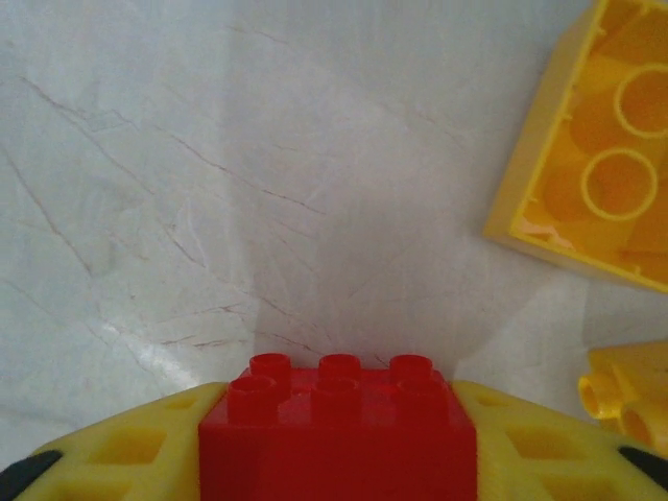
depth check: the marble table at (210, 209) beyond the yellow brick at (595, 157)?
Yes
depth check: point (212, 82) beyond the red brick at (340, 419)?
Yes
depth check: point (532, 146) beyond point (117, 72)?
No
